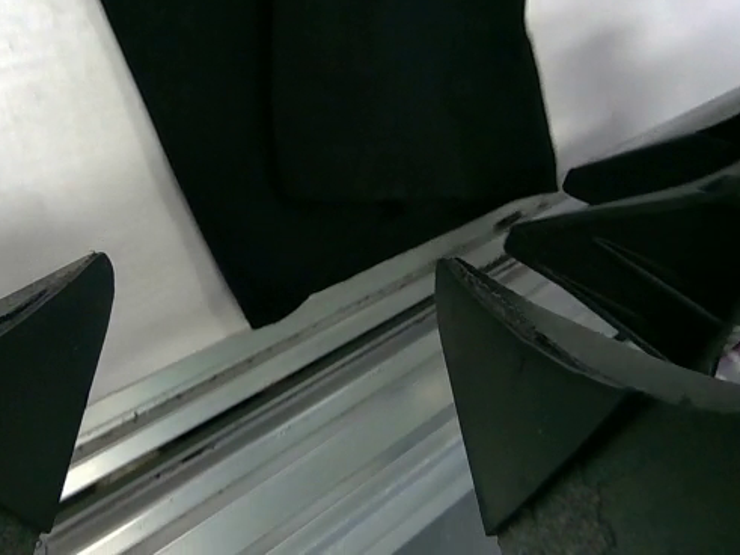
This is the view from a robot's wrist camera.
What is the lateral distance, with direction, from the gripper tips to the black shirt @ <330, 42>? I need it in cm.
Should be 1.7 centimeters right.
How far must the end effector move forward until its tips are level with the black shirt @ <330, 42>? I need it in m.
0.110 meters in the pointing direction.
